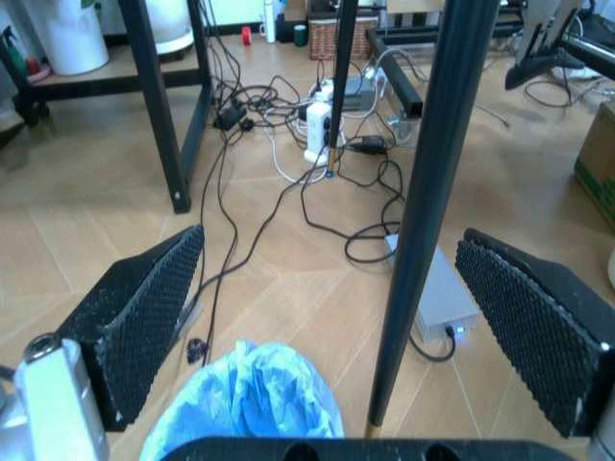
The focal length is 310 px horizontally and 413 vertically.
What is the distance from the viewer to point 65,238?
40.03 inches

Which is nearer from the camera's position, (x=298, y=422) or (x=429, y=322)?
(x=298, y=422)

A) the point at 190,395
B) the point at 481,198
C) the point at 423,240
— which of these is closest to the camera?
the point at 423,240

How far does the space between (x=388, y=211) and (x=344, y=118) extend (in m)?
0.556

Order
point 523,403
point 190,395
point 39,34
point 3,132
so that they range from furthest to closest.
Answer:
point 39,34
point 3,132
point 523,403
point 190,395

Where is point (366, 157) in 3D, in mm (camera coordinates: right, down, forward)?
(240, -229, 1248)

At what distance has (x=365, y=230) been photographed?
0.975 metres

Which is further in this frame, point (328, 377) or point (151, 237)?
point (151, 237)

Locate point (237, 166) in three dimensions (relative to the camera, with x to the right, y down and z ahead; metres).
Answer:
(-0.275, -0.197, 1.232)

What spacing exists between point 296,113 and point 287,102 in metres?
0.108

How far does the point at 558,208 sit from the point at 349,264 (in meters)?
0.727

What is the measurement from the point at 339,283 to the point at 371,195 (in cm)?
34.2

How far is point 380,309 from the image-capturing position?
0.795m

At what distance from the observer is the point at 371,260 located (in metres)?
0.880

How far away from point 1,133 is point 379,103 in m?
1.708

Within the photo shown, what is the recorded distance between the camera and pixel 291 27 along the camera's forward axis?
2133 millimetres

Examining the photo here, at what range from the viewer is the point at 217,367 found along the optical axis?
1.430 ft

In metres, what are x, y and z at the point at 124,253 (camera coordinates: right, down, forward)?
(-0.569, 0.047, 0.958)

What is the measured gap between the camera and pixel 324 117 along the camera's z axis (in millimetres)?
1153

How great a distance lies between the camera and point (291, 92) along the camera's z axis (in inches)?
65.24

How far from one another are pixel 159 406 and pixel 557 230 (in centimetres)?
116.6

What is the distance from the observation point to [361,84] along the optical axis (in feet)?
4.939

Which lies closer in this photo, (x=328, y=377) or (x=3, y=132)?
(x=328, y=377)
